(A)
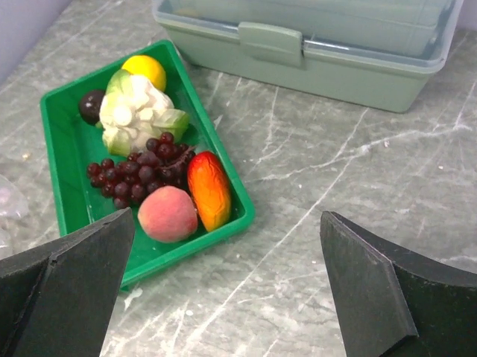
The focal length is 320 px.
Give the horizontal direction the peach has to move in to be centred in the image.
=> right
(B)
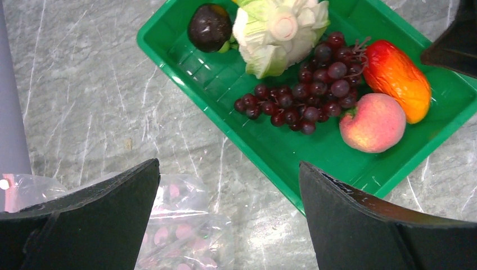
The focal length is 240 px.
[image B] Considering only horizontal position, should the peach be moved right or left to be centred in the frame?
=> left
